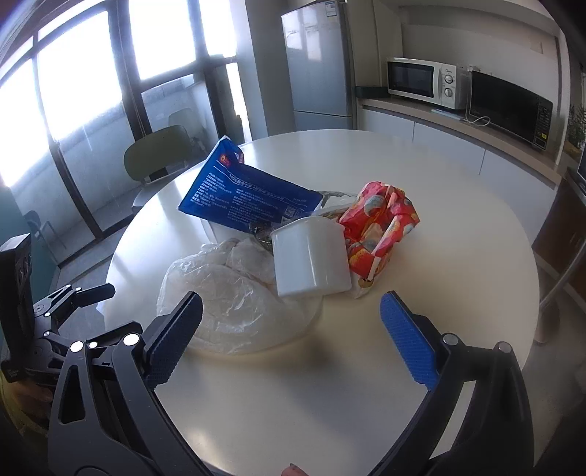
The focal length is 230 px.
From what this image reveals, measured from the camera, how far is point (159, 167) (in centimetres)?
127.9

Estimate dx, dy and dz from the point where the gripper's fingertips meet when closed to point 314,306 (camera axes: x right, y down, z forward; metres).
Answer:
(0.020, 0.032, 0.071)

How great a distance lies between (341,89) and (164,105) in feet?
5.282

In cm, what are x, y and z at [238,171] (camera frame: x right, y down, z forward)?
(-5.8, -6.7, 23.9)

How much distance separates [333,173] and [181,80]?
200.2 cm

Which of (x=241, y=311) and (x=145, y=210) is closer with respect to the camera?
(x=241, y=311)

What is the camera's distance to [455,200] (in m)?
0.314

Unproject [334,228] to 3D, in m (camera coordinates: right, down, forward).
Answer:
(0.038, -0.003, 0.192)

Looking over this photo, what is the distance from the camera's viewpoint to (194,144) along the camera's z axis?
2325mm

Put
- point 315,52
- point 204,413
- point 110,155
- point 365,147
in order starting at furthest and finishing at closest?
point 110,155 > point 315,52 > point 365,147 > point 204,413

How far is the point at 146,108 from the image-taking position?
56.44 inches

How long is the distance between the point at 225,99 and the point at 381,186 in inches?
80.16

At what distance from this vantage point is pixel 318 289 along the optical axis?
16.9cm

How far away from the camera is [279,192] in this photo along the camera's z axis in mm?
262

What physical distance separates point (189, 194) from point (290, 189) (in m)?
0.115

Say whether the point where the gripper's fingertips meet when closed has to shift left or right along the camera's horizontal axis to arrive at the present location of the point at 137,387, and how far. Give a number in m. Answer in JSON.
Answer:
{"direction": "left", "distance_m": 0.047}

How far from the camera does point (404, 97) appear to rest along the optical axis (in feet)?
3.455

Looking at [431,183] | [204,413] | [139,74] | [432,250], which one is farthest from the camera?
[139,74]

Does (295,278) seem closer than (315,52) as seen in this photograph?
Yes

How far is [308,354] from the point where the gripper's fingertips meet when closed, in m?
0.086

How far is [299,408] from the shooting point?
0.139 m

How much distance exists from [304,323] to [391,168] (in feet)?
1.189

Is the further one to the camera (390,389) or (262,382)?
(262,382)

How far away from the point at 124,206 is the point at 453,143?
289.1cm

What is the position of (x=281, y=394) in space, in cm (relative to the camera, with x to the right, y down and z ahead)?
(-0.8, 13.3, 15.0)

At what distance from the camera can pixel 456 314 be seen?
0.569ft

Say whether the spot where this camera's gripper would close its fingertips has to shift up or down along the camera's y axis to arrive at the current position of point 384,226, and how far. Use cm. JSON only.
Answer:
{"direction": "up", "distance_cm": 4.2}
